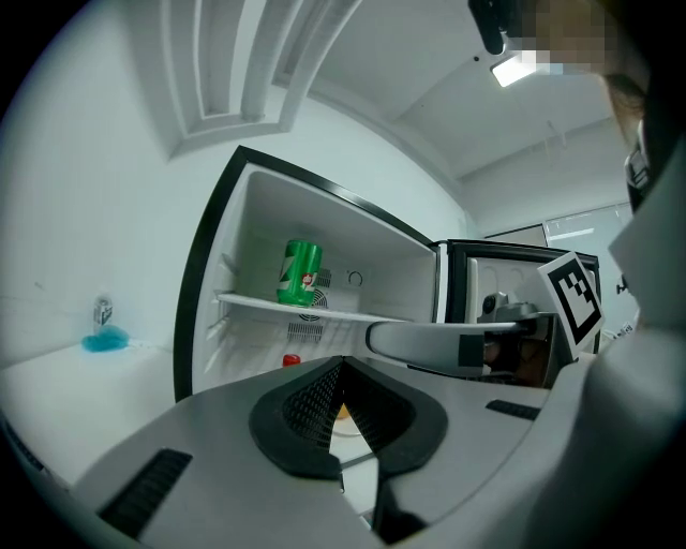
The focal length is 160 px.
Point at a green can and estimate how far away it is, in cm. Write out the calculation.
Location: (299, 271)
Opposite edges: (282, 269), (316, 277)
Apparent span = √((316 − 282)² + (277 − 269)²) = 35 px
Real span ≈ 5.8 cm
Depth = focal length × real span / apparent span = 160 × 5.8 / 35 = 26.5 cm
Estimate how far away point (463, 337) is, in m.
0.066
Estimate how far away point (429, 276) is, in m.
0.327
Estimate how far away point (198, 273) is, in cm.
12.7
